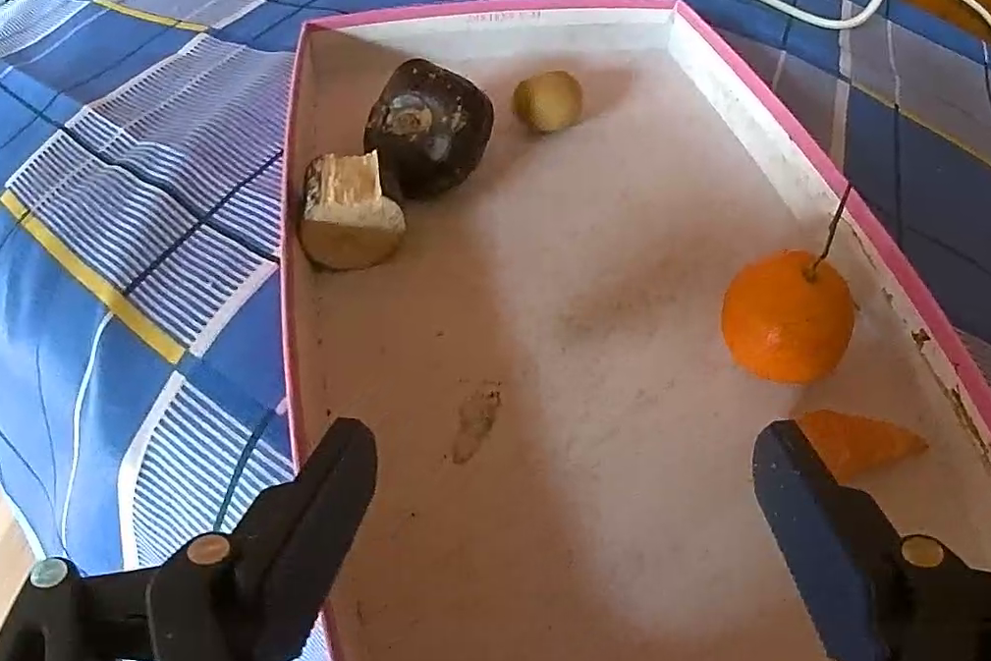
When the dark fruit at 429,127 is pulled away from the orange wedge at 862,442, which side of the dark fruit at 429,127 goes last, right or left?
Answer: right
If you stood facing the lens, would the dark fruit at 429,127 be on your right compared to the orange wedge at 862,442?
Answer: yes
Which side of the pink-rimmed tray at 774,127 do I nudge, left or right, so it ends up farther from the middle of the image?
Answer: left
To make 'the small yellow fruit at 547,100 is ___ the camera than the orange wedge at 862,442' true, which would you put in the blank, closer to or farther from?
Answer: farther from
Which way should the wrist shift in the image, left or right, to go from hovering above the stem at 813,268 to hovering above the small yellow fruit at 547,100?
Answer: left
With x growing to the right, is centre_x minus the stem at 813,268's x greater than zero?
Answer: no
